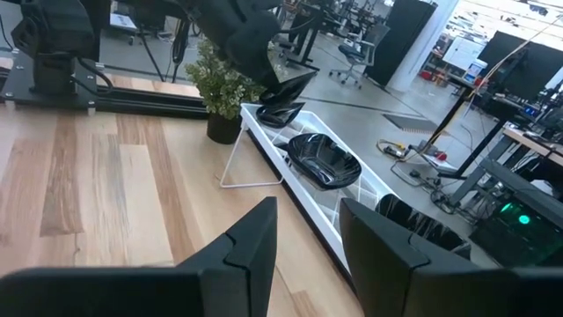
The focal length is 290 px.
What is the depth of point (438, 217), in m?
2.441
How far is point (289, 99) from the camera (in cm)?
42.0
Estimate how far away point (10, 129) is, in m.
0.414
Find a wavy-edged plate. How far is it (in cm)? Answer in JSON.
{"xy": [324, 160], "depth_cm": 34.6}
